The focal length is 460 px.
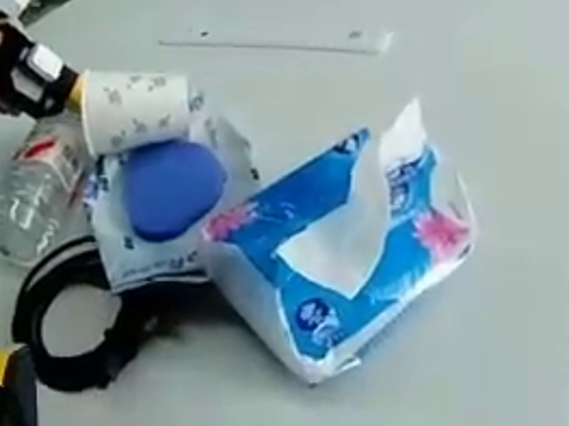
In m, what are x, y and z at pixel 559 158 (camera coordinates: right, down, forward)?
(0.218, -0.037, 0.314)

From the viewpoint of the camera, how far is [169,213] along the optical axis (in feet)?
1.026

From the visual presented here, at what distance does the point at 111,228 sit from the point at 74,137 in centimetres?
12.7

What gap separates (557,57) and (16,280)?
22.25 inches

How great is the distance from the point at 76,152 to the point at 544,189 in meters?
0.386

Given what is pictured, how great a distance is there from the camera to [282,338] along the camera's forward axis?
21.5cm

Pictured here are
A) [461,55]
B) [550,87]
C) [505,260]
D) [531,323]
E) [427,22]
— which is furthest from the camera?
[427,22]

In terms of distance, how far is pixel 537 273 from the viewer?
25.2cm

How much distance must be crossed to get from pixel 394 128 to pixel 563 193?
162 millimetres

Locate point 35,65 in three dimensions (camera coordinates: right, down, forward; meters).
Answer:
(-0.205, -0.114, 0.319)

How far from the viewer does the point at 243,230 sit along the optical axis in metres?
0.236

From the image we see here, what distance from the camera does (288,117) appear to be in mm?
404

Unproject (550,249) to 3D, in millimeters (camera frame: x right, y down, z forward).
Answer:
(172, 29, 262)

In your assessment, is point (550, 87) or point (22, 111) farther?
point (550, 87)

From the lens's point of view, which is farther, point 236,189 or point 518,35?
point 518,35

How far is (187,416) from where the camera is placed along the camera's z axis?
22.9cm

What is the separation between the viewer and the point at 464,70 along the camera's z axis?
0.418m

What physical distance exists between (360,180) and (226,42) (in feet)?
1.286

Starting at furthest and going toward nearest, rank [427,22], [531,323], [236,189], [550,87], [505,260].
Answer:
[427,22] > [550,87] > [236,189] > [505,260] > [531,323]

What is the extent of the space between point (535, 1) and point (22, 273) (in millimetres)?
692

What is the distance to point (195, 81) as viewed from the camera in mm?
481

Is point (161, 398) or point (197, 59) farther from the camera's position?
point (197, 59)

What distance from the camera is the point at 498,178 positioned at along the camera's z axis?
312 millimetres
